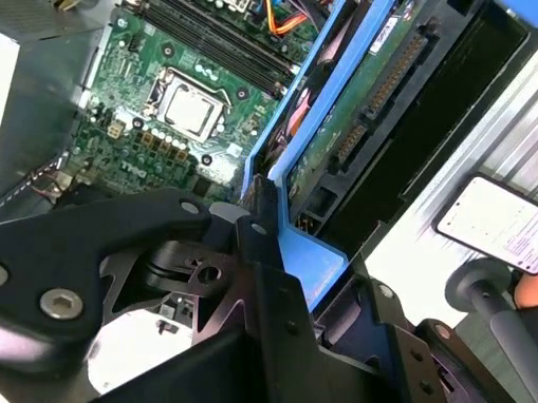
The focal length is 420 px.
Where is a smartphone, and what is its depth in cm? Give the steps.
Location: (487, 216)
Opposite edges: (491, 255), (522, 195)
Span in pixels = sqrt((522 - 491)**2 + (255 - 195)**2) = 68 px
True span ~ 7.7 cm
Depth = focal length * true span / span in pixels = 420 * 7.7 / 68 = 47.6 cm
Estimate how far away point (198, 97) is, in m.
0.388
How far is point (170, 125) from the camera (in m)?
0.400
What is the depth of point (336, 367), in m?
0.090
